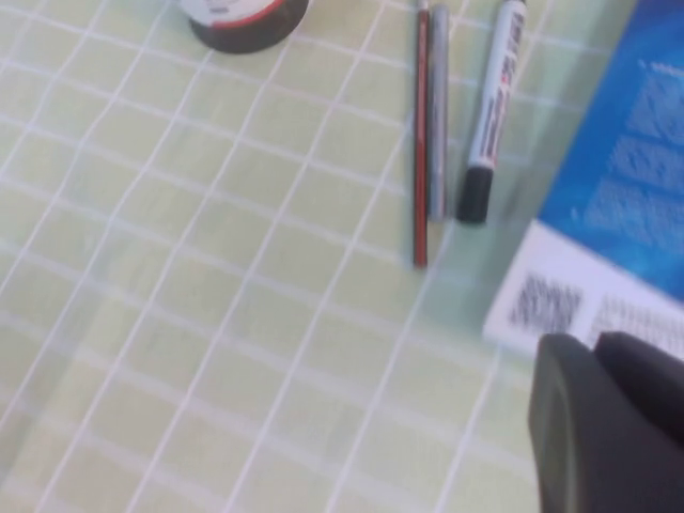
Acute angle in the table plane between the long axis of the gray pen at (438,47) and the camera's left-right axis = 86°
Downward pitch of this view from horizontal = 67°
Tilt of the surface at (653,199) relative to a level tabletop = 0°
